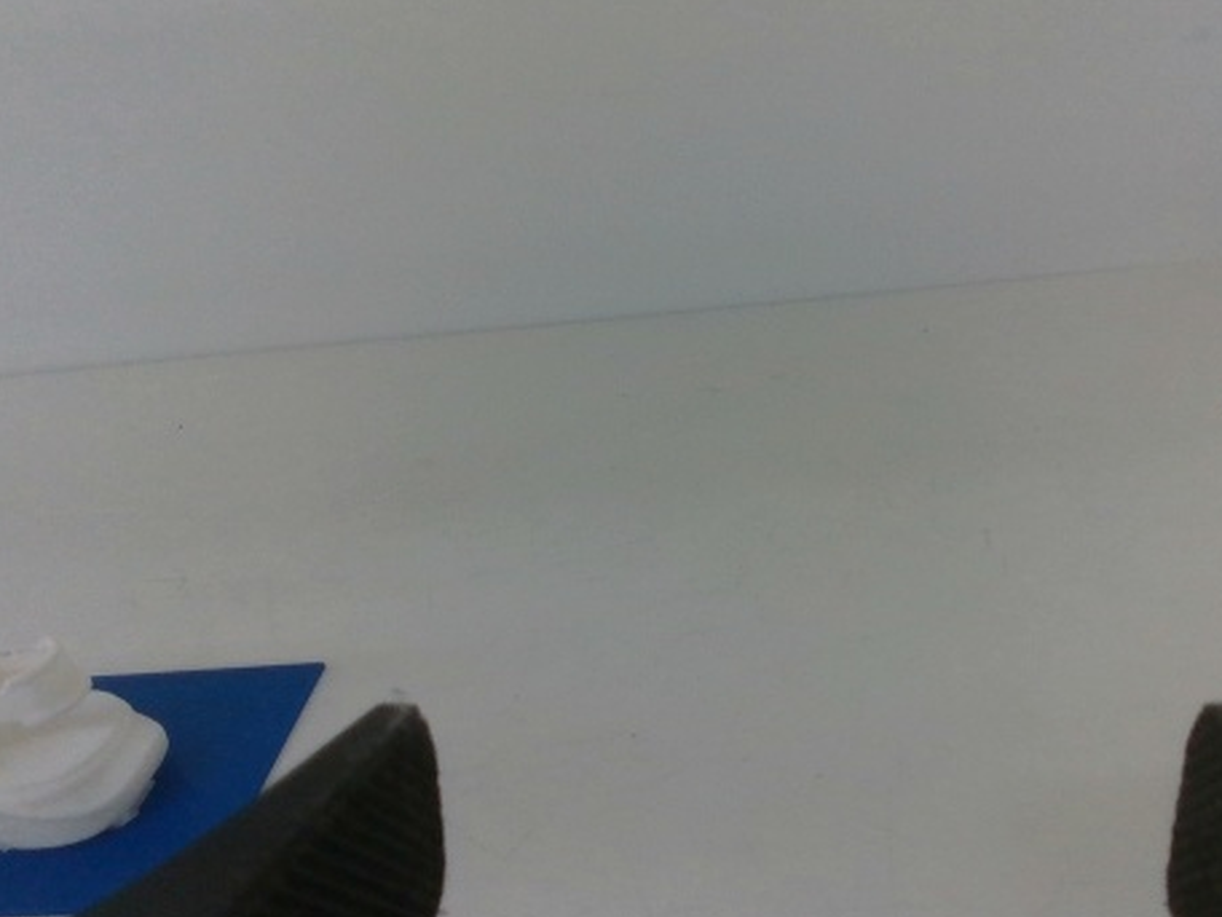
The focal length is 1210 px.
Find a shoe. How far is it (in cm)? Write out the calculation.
Pixel: (6, 741)
Opposite edges: (26, 650), (26, 848)
Size in pixels = 848 - 650 = 198 px
Actual size ≈ 6.1 cm
Depth = focal length · actual size / size in pixels = 1210 · 6.1 / 198 = 37.3 cm
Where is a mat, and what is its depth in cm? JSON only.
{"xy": [205, 719], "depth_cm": 39.5}
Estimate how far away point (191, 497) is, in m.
0.531
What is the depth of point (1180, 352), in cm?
55.0
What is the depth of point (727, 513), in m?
0.469
